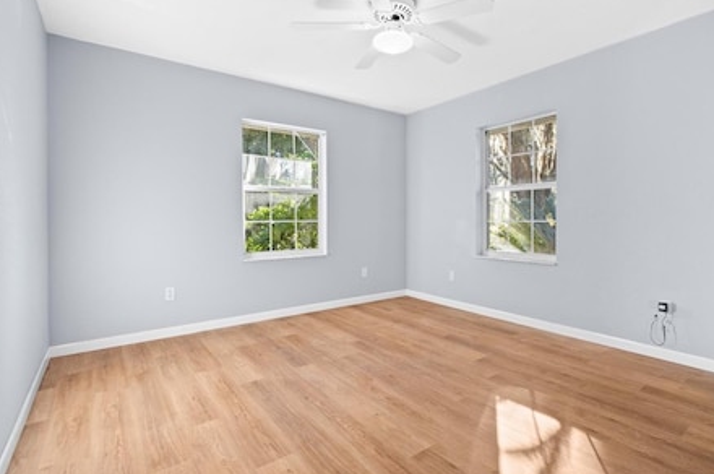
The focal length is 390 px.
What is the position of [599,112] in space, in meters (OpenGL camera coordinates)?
(2.08, 1.06, -3.05)

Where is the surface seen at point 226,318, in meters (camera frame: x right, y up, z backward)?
(-1.25, -0.80, -4.13)

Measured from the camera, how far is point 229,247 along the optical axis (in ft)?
13.6

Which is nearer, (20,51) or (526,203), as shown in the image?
(20,51)

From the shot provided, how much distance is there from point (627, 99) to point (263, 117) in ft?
11.3

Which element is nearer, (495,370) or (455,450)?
(455,450)

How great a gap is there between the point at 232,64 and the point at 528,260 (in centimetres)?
341

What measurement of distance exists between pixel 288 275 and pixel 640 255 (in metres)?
3.41

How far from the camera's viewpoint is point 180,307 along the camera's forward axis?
392cm

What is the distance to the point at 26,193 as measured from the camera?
8.35ft

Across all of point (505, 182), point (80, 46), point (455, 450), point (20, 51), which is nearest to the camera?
point (455, 450)

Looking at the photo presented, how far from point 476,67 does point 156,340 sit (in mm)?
3845

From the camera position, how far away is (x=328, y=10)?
2670 mm

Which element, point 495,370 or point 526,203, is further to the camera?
point 526,203

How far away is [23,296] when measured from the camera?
244 cm

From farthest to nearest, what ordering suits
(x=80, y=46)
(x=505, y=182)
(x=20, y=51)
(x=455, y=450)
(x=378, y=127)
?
(x=378, y=127) > (x=505, y=182) > (x=80, y=46) > (x=20, y=51) > (x=455, y=450)

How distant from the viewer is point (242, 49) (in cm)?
340

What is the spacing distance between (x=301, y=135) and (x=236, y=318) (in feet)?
6.99

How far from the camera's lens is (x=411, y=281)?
5351 millimetres

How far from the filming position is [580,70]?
10.4 feet

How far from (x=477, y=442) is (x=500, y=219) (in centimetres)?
282

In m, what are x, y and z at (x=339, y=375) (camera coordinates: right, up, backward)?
(-0.09, -0.94, -2.78)

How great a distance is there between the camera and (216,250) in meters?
4.08
